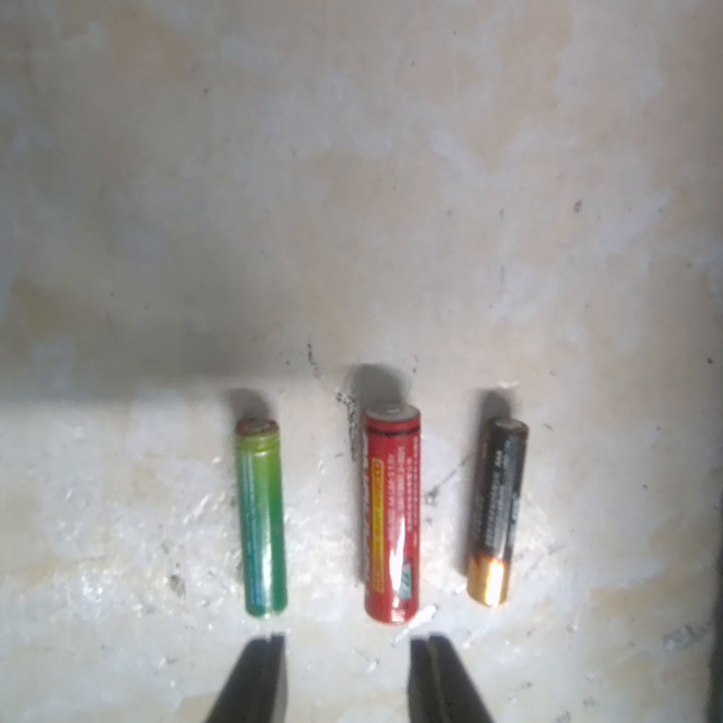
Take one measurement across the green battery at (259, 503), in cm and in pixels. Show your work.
Real size ≈ 4.4 cm
Edges: (256, 416), (265, 616)
Apparent size = sqrt((265 - 256)^2 + (616 - 416)^2) = 200 px
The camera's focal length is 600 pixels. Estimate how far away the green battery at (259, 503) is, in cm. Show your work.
Depth = focal length * real size / apparent size = 600 * 4.4 / 200 = 13.2 cm
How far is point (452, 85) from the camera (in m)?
0.130
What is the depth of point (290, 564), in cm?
14.7
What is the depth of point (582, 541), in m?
0.158
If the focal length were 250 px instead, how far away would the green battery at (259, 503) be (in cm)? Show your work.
Depth = focal length * real size / apparent size = 250 * 4.4 / 200 = 5.5 cm
